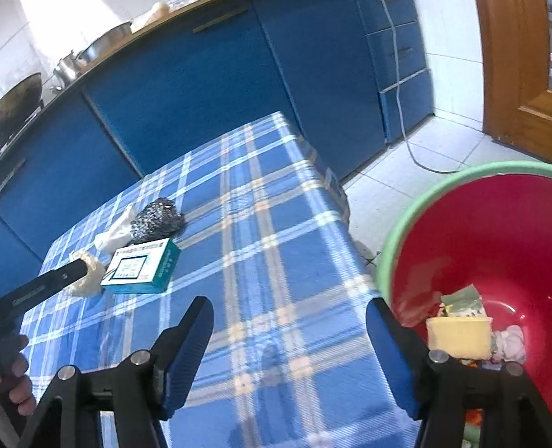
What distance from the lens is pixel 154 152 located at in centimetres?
63.1

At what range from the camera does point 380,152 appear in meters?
1.115

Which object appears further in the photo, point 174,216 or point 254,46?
point 254,46

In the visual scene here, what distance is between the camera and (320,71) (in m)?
0.764

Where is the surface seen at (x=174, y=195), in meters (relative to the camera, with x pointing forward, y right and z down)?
(0.349, -0.134, -0.037)

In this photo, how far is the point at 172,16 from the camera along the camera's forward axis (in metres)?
0.477

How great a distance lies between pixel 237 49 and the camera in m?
0.610

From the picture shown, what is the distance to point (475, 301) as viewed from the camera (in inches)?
11.36

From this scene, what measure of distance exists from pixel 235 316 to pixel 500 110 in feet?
4.031

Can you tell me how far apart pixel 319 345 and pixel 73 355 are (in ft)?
0.908

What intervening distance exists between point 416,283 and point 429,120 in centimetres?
123.5

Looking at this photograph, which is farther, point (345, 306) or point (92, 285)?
point (92, 285)

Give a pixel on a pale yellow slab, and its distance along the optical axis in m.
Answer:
(459, 337), 0.256 m

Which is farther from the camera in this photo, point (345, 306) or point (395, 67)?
point (395, 67)

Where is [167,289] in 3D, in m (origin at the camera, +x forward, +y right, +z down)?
(0.234, -0.099, 0.058)

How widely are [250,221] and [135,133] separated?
1.667 ft

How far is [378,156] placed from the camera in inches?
43.99

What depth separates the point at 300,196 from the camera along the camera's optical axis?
0.811 ft
